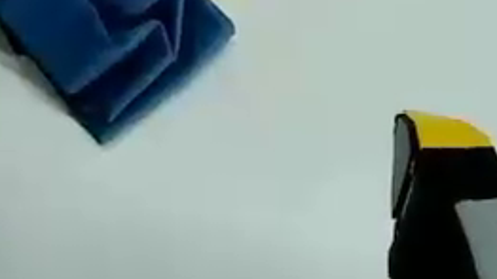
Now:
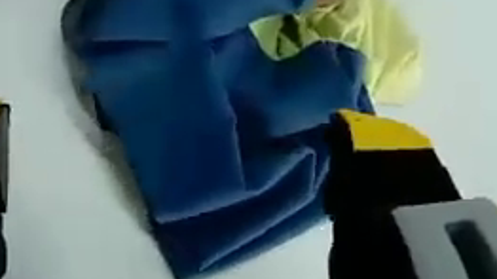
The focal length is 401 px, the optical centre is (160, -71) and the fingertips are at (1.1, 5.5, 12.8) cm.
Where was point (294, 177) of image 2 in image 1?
[154, 39]
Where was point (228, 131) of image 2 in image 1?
[93, 19]
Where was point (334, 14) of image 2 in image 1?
out of view
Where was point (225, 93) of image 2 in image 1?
out of view
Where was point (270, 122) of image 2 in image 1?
[123, 8]
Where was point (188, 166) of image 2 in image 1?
[73, 47]
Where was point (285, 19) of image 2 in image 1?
out of view
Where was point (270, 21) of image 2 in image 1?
out of view
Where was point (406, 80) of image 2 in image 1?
out of view
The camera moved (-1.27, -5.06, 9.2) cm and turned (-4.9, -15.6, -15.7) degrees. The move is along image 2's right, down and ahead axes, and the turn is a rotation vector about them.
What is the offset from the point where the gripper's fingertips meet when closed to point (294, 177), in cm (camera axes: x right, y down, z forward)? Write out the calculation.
Match in image 1: (154, 39)
Lens distortion: too large to triangulate
Depth by eye: about 13.3 cm
Right of the camera: about 5.4 cm
Down from the camera: about 10.0 cm
Offset = (right, down, depth) - fingertips = (5.4, 10.0, 13.3) - (1.1, 5.5, 12.8) = (4.3, 4.5, 0.5) cm
Between the fingers? no
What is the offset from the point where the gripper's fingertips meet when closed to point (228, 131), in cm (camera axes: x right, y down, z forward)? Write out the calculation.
Match in image 1: (93, 19)
Lens distortion: too large to triangulate
Depth by eye: about 13.8 cm
Right of the camera: about 2.6 cm
Down from the camera: about 7.8 cm
Offset = (right, down, depth) - fingertips = (2.6, 7.8, 13.8) - (1.1, 5.5, 12.8) = (1.5, 2.3, 1.0) cm
Between the fingers? no
